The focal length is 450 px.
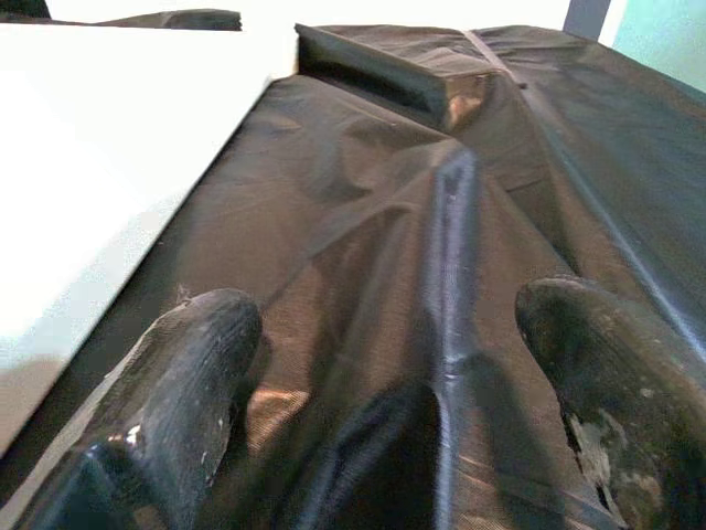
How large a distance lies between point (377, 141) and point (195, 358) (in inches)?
6.08

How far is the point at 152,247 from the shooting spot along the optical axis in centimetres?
15.3

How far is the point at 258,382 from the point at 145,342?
0.041 meters

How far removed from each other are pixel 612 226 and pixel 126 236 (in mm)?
175

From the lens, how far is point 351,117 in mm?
226

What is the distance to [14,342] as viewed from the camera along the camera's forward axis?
105 millimetres

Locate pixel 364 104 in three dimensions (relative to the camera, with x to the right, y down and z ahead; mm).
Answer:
(5, -85, 240)

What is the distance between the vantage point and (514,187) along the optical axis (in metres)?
0.181

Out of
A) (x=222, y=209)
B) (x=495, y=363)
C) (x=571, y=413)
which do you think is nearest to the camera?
(x=571, y=413)

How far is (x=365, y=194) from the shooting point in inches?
6.55

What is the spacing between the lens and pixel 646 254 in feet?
0.518

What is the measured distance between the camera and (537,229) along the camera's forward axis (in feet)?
0.530

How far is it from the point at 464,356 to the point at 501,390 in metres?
0.012

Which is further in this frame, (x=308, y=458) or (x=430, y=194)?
(x=430, y=194)

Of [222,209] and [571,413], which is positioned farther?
[222,209]

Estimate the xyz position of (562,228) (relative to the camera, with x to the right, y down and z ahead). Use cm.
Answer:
(7.7, -1.2, 16.3)

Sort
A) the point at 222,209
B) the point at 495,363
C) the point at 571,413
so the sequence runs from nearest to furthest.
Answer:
the point at 571,413 < the point at 495,363 < the point at 222,209

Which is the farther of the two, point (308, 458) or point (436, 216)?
point (436, 216)

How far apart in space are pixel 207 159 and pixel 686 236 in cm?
19.5

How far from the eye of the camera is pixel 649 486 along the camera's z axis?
2.44 inches

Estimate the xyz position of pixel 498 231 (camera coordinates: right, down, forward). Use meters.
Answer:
(0.050, -0.010, 0.154)

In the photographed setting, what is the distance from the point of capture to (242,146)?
8.35 inches
